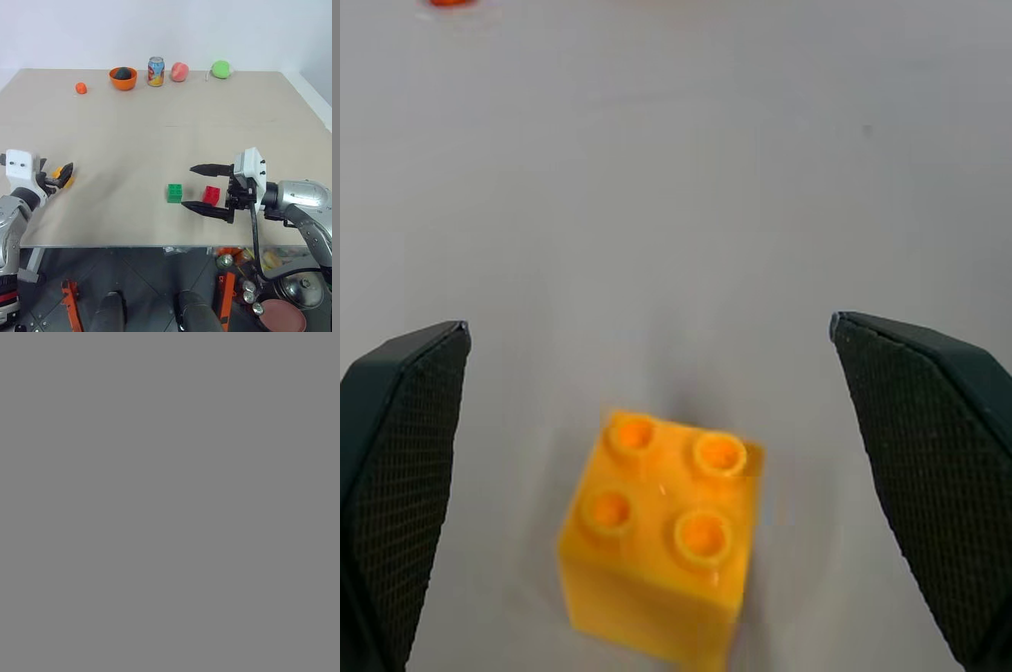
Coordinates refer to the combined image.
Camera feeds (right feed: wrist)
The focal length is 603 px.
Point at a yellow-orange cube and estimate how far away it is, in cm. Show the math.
Pixel: (664, 558)
Edge pixels: (564, 521), (748, 561)
Size in pixels = √((748 − 564)² + (561 − 521)²) = 188 px
Actual size ≈ 3.6 cm
Depth = focal length × actual size ÷ size in pixels = 603 × 3.6 ÷ 188 = 11.5 cm
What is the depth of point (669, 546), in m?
0.11
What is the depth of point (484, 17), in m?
0.42
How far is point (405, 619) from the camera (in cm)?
6.9
